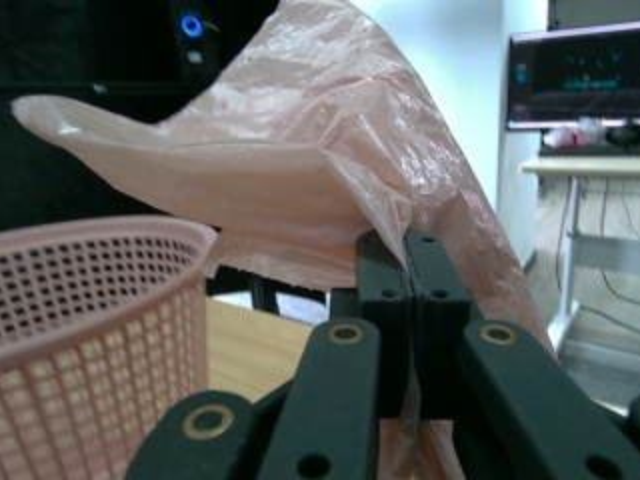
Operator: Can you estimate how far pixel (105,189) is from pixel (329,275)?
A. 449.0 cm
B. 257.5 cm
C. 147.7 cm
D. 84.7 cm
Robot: C.
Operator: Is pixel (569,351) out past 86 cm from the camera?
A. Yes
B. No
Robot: A.
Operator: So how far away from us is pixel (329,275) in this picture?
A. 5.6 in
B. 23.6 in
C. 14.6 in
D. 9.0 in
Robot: A.
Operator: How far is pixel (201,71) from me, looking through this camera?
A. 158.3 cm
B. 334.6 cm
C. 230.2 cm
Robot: A.
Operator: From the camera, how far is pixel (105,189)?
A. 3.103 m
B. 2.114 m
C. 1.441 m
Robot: C.
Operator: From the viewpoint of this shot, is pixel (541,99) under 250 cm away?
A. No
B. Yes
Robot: B.
